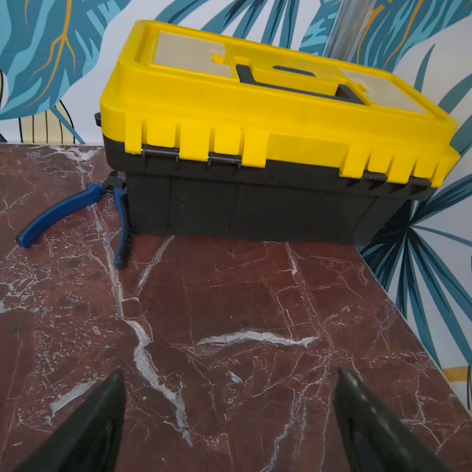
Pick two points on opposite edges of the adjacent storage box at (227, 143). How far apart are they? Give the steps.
True span: about 32.9 cm
Edges: (101, 117), (436, 187)
Apparent span = sqrt((436 - 101)^2 + (187 - 117)^2) = 342 px
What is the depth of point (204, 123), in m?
0.22
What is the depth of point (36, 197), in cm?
33.6
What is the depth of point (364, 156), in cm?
25.5
